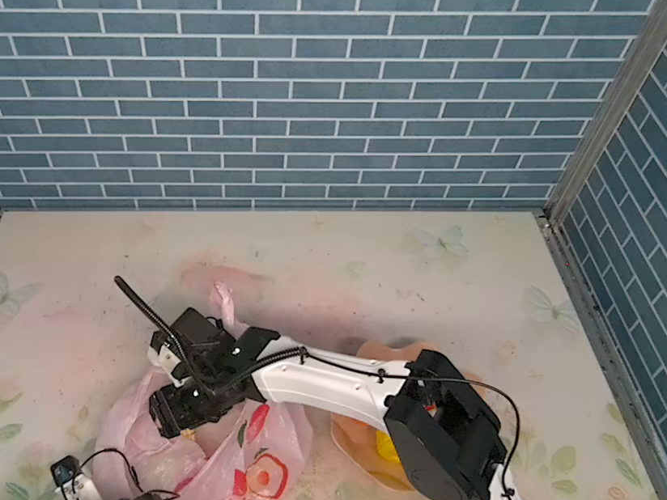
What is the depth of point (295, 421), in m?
0.811
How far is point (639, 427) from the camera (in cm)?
99.3
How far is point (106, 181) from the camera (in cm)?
122.5
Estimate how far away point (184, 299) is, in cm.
110.6
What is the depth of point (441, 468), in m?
0.541
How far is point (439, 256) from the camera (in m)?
1.175
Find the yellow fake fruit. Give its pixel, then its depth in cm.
(385, 438), 54.5 cm
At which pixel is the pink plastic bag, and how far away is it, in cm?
(237, 468), 76.3 cm
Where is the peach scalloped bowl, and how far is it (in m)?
(358, 441), 0.890 m
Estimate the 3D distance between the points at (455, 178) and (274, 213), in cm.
37.2
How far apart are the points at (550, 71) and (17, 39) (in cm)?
90.4
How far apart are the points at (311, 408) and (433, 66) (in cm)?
66.5
